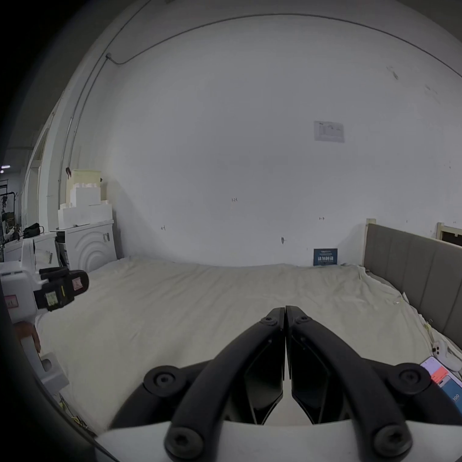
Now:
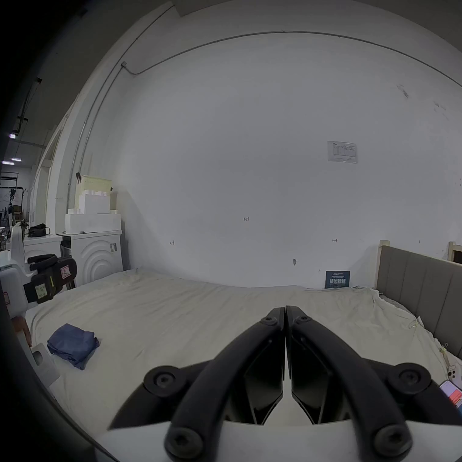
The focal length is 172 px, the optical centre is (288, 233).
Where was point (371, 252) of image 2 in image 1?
[358, 230]
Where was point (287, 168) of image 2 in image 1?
[274, 148]
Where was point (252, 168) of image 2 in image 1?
[239, 149]
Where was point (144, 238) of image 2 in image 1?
[135, 225]
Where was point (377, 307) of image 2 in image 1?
[363, 283]
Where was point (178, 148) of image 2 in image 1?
[166, 134]
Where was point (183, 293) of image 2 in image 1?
[176, 275]
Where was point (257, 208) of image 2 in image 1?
[245, 189]
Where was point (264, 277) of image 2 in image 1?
[253, 256]
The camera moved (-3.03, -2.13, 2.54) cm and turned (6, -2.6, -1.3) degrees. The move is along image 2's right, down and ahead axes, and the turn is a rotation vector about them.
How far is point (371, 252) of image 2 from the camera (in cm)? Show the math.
Same point in image 1: (358, 230)
Lens distortion: too large to triangulate
Depth ≈ 114.7 cm
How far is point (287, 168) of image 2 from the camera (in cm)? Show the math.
Same point in image 1: (274, 148)
Lens distortion: too large to triangulate
Depth ≈ 113.4 cm
